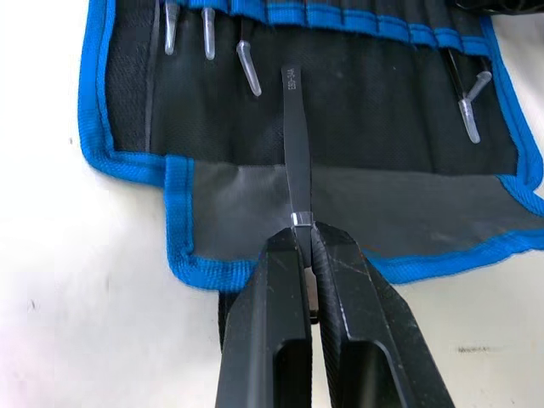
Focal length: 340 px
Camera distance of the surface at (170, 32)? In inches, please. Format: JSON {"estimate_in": 5.2}
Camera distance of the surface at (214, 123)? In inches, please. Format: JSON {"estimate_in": 5.0}
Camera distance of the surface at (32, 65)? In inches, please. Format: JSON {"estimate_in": 4.8}
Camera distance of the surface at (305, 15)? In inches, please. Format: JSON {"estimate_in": 6.2}
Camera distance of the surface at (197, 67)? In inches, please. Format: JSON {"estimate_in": 5.2}
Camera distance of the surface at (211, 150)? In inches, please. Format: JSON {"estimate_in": 4.9}
